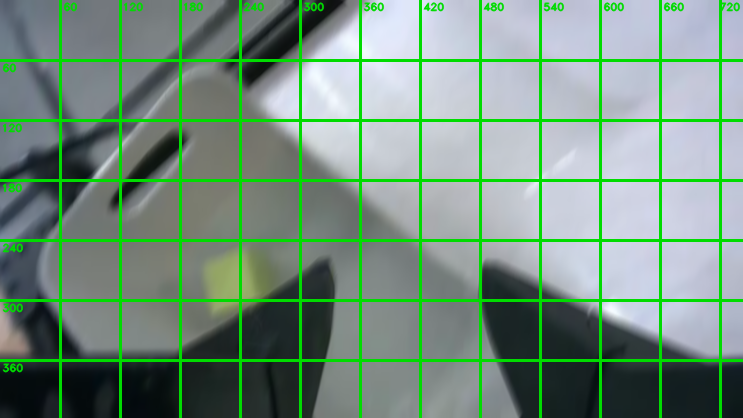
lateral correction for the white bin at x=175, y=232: left
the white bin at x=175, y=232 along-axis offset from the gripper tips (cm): 12
